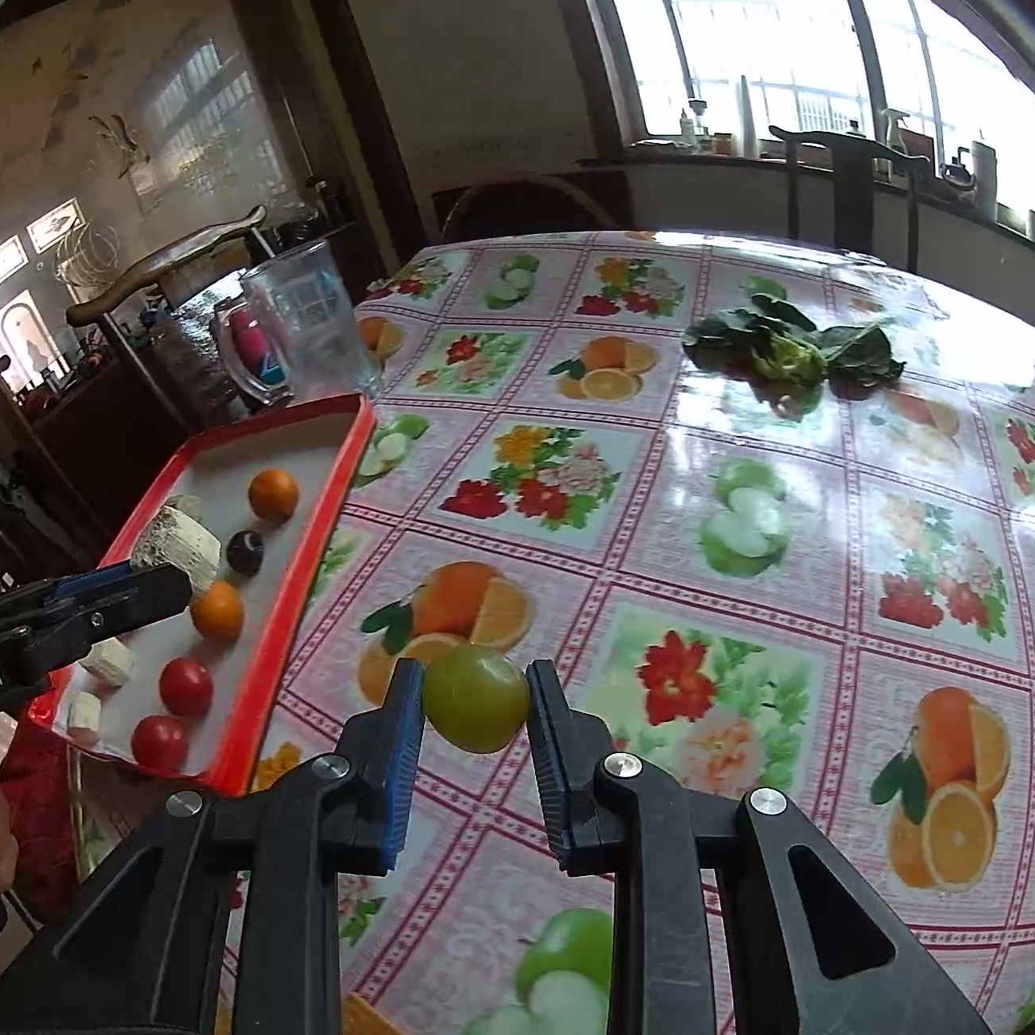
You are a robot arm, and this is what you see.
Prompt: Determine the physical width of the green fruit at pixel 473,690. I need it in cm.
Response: Roughly 2.6 cm.

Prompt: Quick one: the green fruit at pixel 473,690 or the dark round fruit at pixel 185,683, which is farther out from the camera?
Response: The dark round fruit is the more distant one.

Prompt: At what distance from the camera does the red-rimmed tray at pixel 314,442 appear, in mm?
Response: 376 mm.

